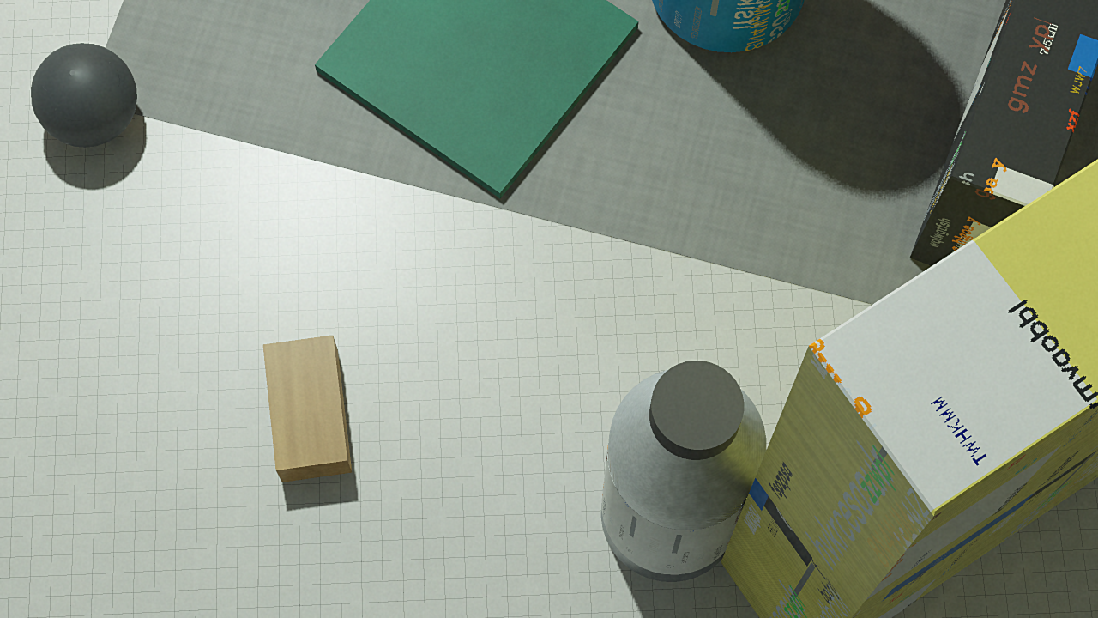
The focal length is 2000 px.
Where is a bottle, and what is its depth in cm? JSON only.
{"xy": [679, 470], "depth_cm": 66.0}
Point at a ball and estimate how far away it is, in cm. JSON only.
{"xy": [83, 94], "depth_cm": 80.3}
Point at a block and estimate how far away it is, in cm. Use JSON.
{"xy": [306, 408], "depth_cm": 78.3}
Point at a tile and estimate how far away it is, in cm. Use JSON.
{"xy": [477, 73], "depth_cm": 84.4}
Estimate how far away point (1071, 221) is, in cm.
53.1
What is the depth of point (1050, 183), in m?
0.741
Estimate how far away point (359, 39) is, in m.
0.849
